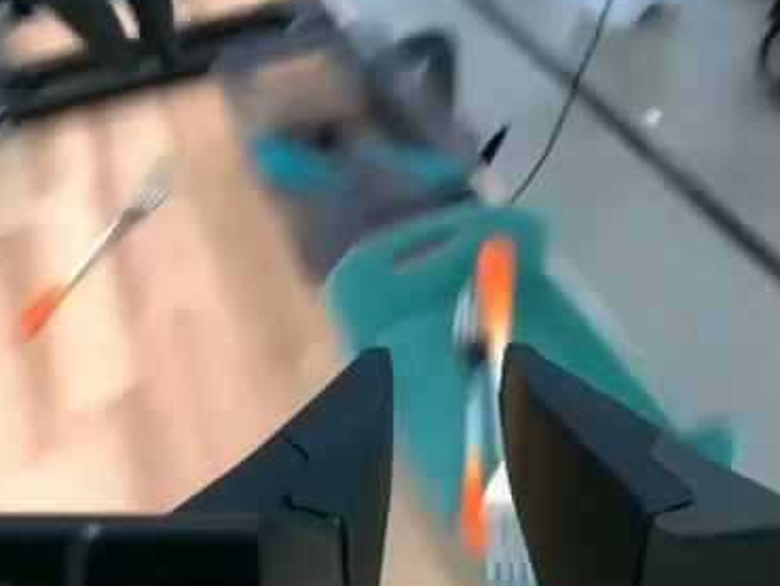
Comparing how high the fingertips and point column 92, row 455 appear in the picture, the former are higher.
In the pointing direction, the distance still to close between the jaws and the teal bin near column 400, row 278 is 29.1 centimeters.
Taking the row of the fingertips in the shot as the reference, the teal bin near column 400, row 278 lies above it.
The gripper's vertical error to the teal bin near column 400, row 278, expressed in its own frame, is 10.7 centimeters down.
